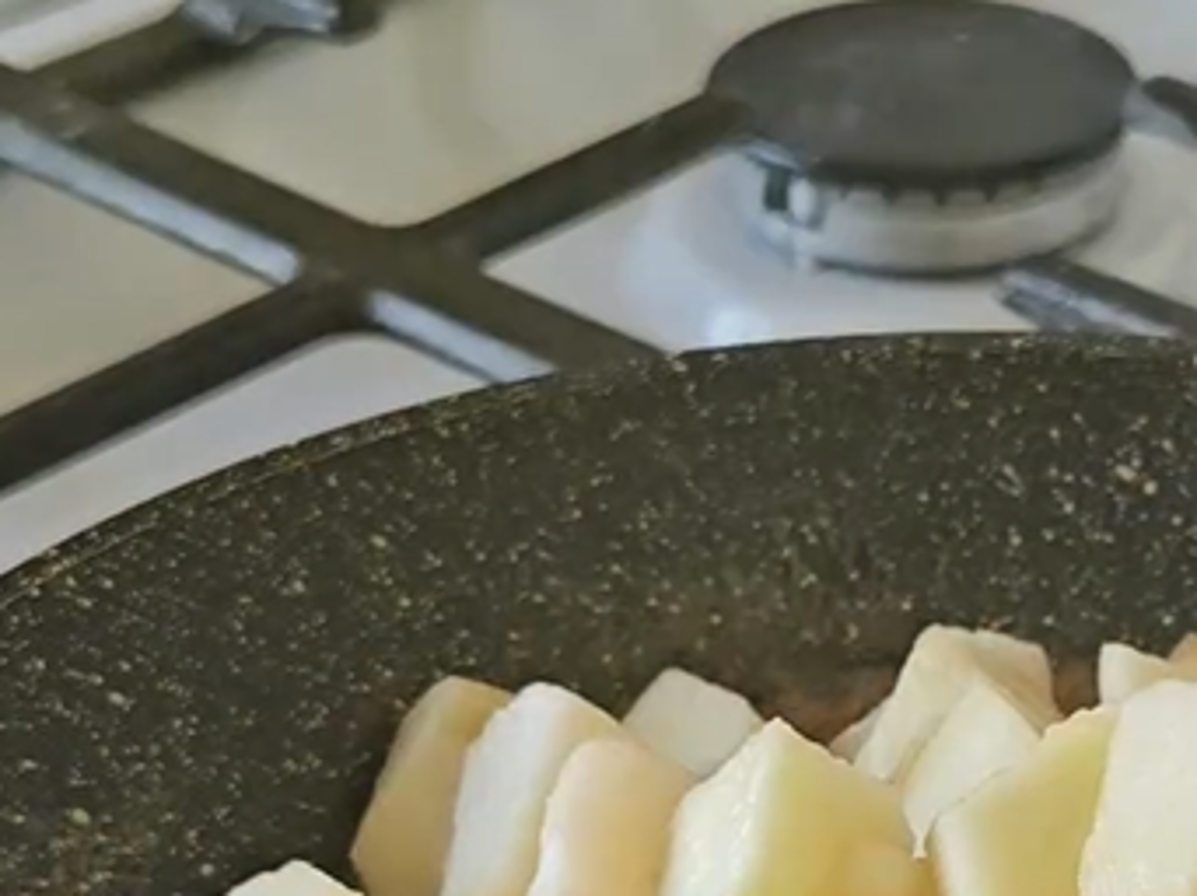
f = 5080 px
Q: What is the distance between the burner cap at pixel (x=929, y=131) and the spot at pixel (x=61, y=442), measured point to point? Give it in cm. Roughly is fine. Digits only.
A: 17
Q: What's the distance to the spot at pixel (x=1065, y=383) from the camera position? Give it in cm. Roughly is fine. Digits only.
A: 77
Q: Judging from the image, how far is the spot at pixel (x=292, y=740) from the spot at pixel (x=29, y=229)? Give it in cm. Roughly is fine. Digits only.
A: 17
Q: From where this photo was taken, how far away is the spot at pixel (x=61, y=442)? Give it in cm. Roughly is fine. Digits only.
A: 78
Q: Is the burner cap at pixel (x=929, y=131) less than 200 cm out from the lens?
A: Yes
